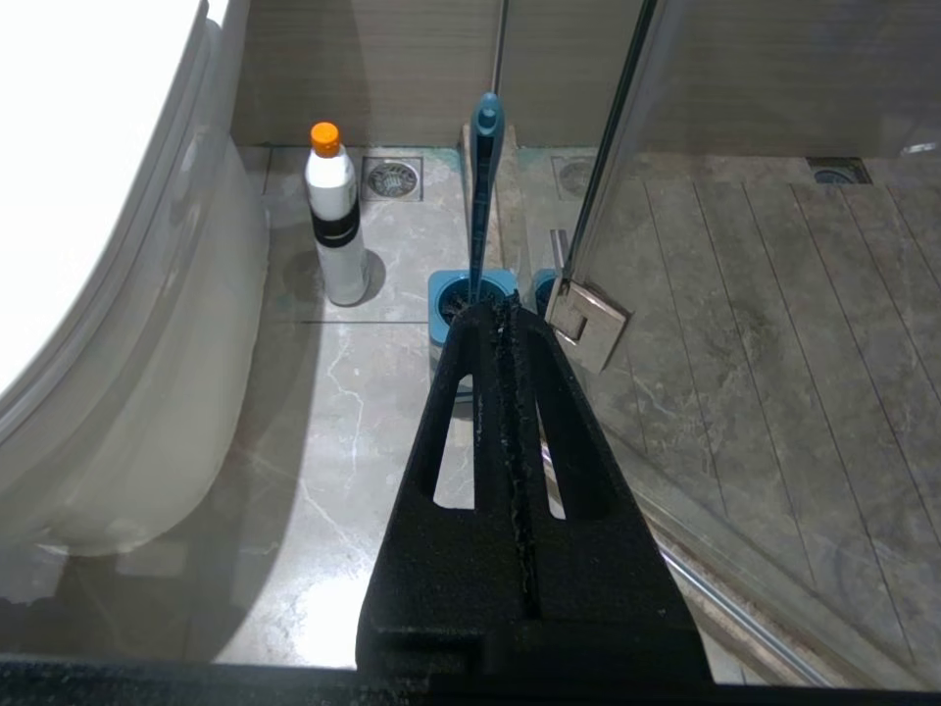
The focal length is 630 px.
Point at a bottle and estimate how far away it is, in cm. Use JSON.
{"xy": [330, 170], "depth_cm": 66.5}
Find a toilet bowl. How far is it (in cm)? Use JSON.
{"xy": [38, 228], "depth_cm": 38.3}
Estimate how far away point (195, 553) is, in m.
0.687
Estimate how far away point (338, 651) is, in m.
0.634
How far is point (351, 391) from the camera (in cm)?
77.0
